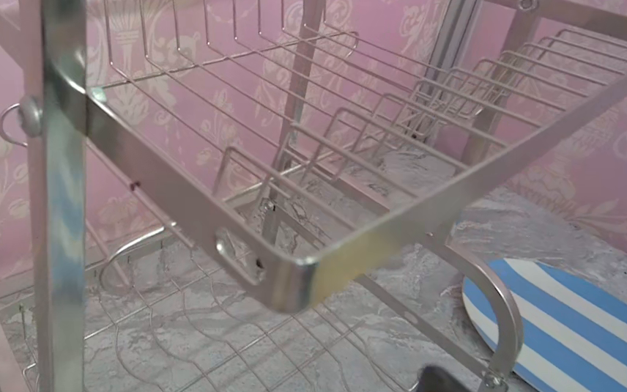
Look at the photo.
* **the spot at 518,246 camera range (centimeters):** 74.7
* **straight-line distance the spot at 527,248 to the spot at 169,39 (centimeters):** 52.4
* **direct distance the spot at 131,266–the spot at 517,237 (centimeters):** 51.1
* **the spot at 527,248 depth (from camera) (centimeters):** 74.7
* **d(the spot at 58,307, the spot at 518,246) (centimeters):** 68.9
* **the spot at 58,307 or the spot at 131,266 in front:** spot at 58,307
* **the spot at 517,237 distance to camera (centimeters):** 76.4
